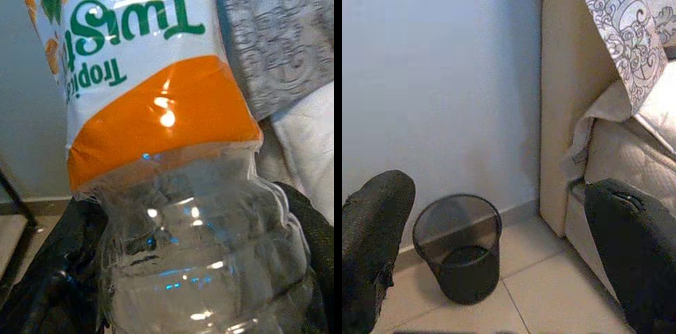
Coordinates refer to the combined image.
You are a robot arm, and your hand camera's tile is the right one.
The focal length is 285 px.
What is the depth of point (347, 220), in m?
0.067
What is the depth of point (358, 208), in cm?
7.2
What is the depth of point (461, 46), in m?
0.670
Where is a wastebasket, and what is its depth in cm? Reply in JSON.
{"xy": [459, 246], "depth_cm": 97.8}
